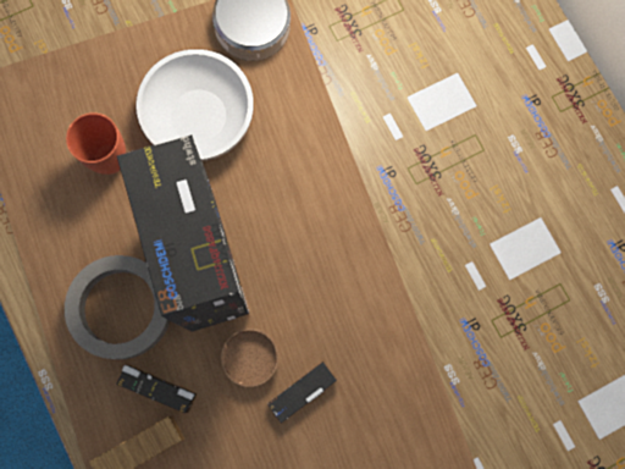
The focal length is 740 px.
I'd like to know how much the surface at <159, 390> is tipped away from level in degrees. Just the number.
0
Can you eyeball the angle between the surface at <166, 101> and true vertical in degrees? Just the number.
58
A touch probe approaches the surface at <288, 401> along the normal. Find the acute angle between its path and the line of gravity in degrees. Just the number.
0
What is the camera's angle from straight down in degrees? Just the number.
11
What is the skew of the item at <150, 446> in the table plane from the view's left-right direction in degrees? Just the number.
30
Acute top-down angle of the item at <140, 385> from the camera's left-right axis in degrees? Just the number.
22
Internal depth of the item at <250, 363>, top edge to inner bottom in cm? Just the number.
1.3
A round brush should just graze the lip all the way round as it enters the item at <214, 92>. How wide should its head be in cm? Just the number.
11.2
